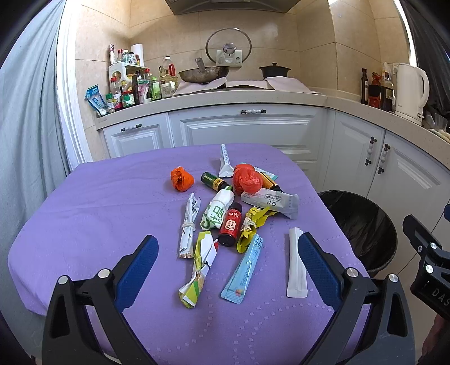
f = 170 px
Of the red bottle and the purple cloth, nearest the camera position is the red bottle.
